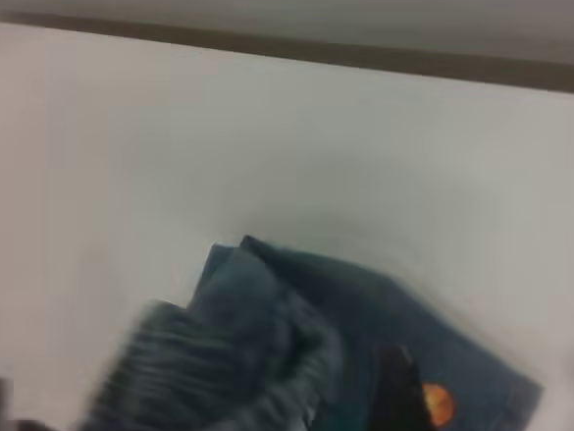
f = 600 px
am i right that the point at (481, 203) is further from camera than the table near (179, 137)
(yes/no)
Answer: No.
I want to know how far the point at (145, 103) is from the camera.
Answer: 61.4 cm.
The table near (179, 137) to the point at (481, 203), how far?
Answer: 29.4 cm.
